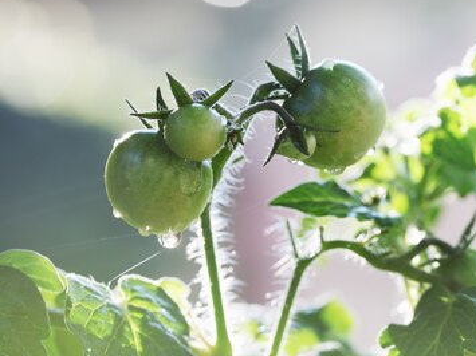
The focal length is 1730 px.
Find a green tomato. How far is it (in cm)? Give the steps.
Location: (339, 113)
Endpoints: (335, 60), (342, 167)
Size in pixels = √((342 − 335)² + (167 − 60)²) = 107 px
True size ≈ 2.2 cm
Depth = focal length × true size / size in pixels = 1730 × 2.2 / 107 = 35.6 cm
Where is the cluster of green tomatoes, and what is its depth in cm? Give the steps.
Location: (212, 131)
Endpoints: (107, 188), (378, 86)
Size in pixels = √((378 − 107)² + (188 − 86)²) = 290 px
True size ≈ 5.8 cm
Depth = focal length × true size / size in pixels = 1730 × 5.8 / 290 = 34.6 cm
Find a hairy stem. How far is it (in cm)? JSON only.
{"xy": [215, 287], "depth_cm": 37.7}
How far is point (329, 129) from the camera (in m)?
0.36
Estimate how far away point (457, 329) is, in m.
0.37
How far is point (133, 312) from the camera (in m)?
0.37
